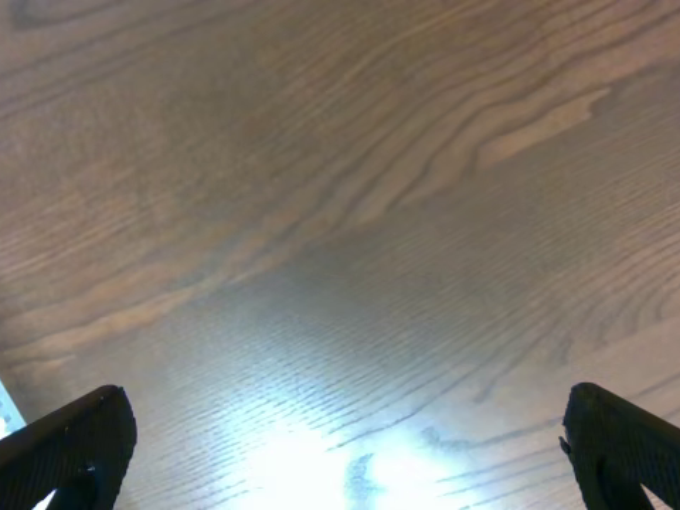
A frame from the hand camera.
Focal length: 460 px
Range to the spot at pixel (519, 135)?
36.7 cm
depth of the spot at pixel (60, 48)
35.9 cm
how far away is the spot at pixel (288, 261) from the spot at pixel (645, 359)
31.2 cm
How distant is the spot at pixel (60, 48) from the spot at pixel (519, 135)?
37.1 cm
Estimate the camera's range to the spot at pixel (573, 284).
37.9 cm
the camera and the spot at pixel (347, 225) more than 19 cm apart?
yes
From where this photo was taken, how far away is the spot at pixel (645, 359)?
38.6 cm
